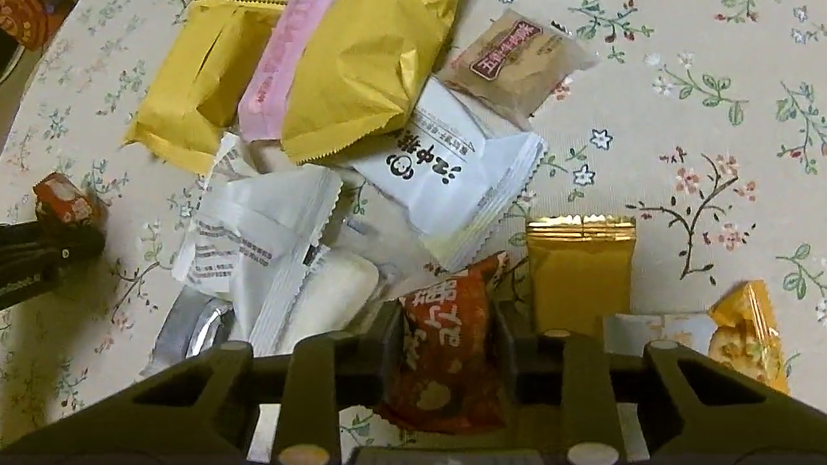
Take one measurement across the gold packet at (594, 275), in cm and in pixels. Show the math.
Physical span ≈ 3.6 cm
Edges: (530, 275), (631, 275)
Apparent span = 631 − 530 = 101 px
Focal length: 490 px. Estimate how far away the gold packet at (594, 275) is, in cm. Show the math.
Distance = focal length × physical span ÷ apparent span = 490 × 3.6 ÷ 101 = 17.5 cm
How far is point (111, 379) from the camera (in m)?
0.206
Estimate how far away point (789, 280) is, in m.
0.153
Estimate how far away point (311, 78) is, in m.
0.185
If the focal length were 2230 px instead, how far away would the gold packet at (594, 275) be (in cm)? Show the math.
Distance = focal length × physical span ÷ apparent span = 2230 × 3.6 ÷ 101 = 79.5 cm
